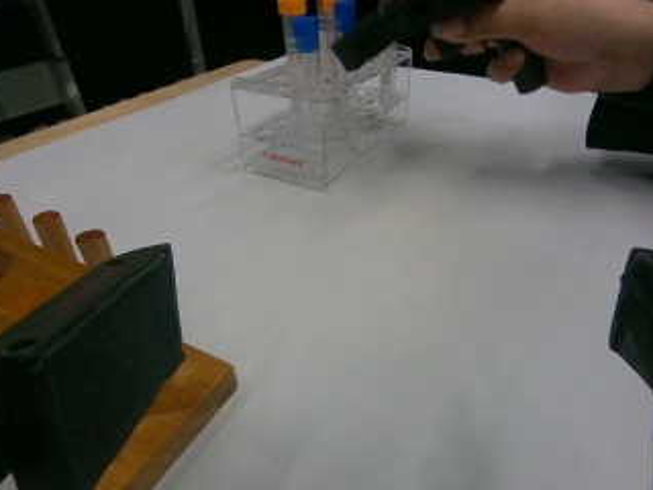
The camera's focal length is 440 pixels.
For the point at (5, 131) versus the point at (627, 329), closer to the camera is the point at (627, 329).
From the viewpoint of this photo, the point at (496, 145) is 0.397 m away.
In this image, the depth of the point at (466, 29) is roughly 0.282 m.
The range offset of the point at (525, 170) beyond the point at (309, 262) is 0.088 m.
